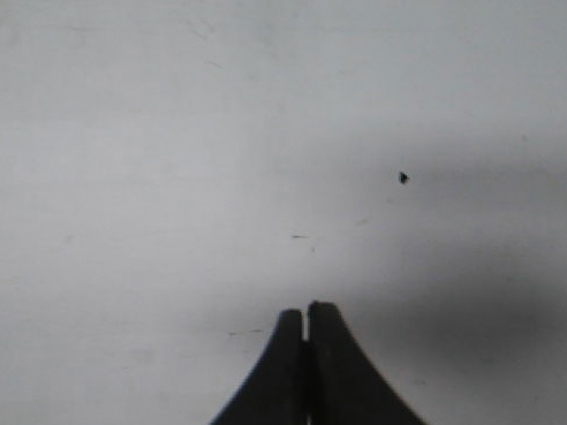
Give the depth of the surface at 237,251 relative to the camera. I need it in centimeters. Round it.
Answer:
27 cm
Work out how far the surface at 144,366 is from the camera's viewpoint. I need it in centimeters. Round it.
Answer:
28 cm
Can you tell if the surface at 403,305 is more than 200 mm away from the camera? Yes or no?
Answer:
yes
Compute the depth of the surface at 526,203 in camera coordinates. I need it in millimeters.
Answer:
270 mm
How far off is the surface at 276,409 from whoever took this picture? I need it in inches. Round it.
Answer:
3 in
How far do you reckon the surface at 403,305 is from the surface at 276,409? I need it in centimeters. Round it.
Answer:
20 cm
